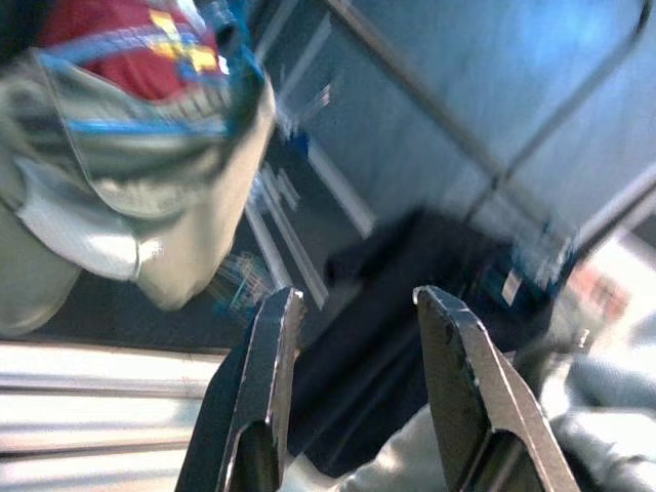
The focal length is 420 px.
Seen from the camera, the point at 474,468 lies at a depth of 73 millimetres.
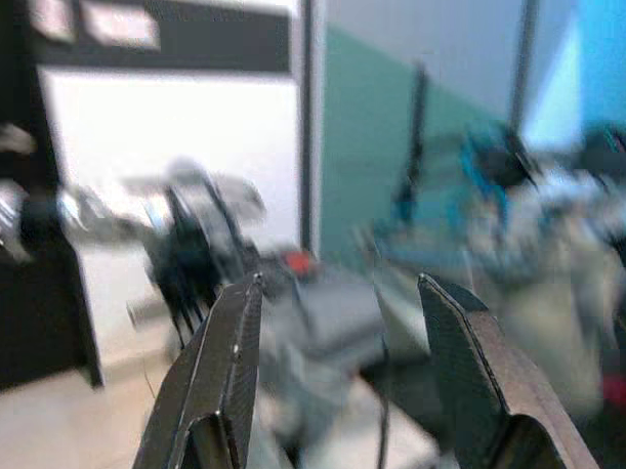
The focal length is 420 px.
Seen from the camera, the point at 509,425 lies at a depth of 68 millimetres.
